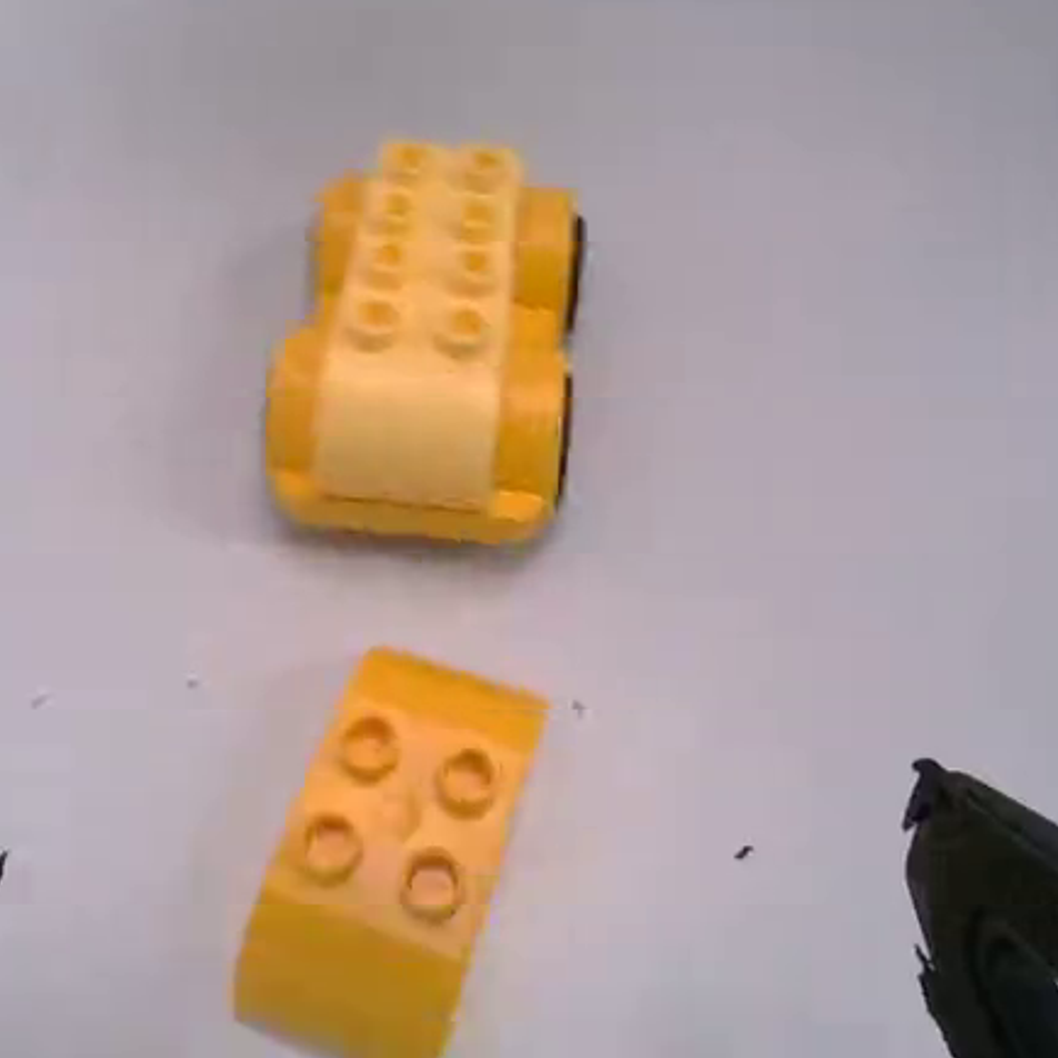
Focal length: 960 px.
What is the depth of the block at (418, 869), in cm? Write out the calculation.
True size ~ 3.2 cm
Opposite edges: (285, 830), (491, 891)
Size in pixels = sqrt((491 - 285)**2 + (891 - 830)**2) = 215 px
Depth = focal length * true size / size in pixels = 960 * 3.2 / 215 = 14.3 cm
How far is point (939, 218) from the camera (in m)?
0.254
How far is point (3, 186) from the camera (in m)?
0.260
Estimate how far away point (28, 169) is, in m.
0.264
